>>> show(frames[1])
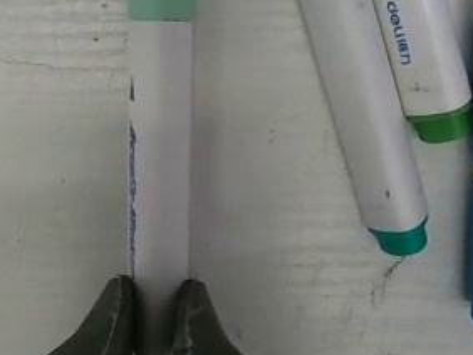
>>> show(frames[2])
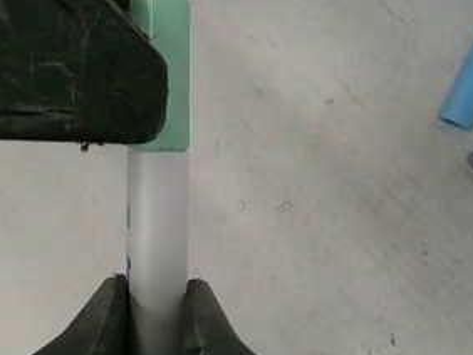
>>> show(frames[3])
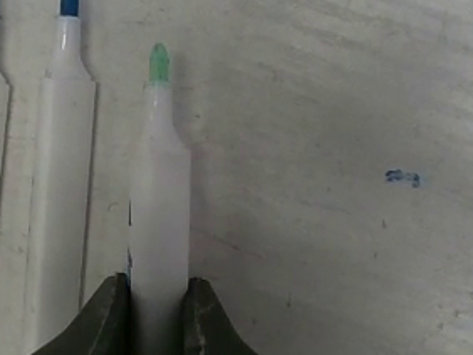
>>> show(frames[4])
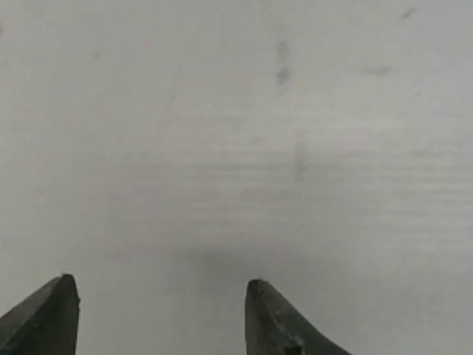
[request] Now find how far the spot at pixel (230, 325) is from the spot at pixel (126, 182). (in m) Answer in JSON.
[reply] {"estimate_m": 0.066}
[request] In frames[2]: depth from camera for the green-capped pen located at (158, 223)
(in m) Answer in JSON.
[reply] {"estimate_m": 0.127}
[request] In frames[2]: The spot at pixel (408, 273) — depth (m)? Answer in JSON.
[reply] {"estimate_m": 0.244}
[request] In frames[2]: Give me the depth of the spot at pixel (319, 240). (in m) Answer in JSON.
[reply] {"estimate_m": 0.261}
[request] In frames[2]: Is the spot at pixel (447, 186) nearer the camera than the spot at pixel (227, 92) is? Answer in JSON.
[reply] {"estimate": true}
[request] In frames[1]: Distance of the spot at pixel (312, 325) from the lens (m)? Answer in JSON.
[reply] {"estimate_m": 0.153}
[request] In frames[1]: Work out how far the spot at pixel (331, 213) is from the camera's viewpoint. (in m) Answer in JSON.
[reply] {"estimate_m": 0.146}
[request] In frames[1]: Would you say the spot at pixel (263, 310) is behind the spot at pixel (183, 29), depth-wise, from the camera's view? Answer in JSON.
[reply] {"estimate": true}
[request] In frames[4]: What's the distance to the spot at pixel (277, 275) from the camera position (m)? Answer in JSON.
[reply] {"estimate_m": 0.240}
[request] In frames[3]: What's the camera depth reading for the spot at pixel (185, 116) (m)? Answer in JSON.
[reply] {"estimate_m": 0.145}
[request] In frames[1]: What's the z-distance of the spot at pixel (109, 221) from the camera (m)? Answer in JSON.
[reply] {"estimate_m": 0.145}
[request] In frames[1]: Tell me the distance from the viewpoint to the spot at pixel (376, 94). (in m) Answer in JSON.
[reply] {"estimate_m": 0.134}
